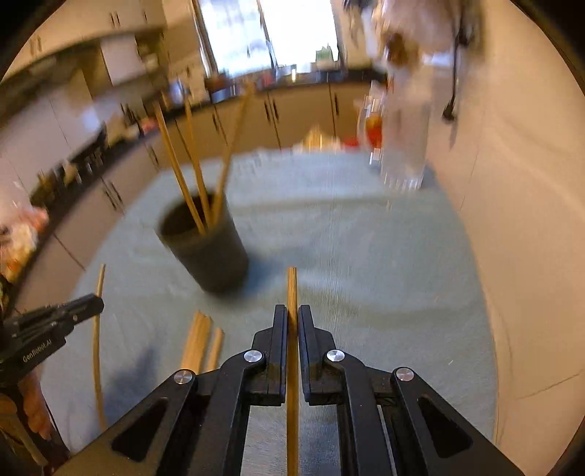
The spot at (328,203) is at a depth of 13.2 in.
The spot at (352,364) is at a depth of 2.8 in.
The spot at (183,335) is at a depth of 9.0 in.
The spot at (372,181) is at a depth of 14.1 in.
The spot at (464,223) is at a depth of 15.9 in.
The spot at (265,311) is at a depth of 9.3 in.
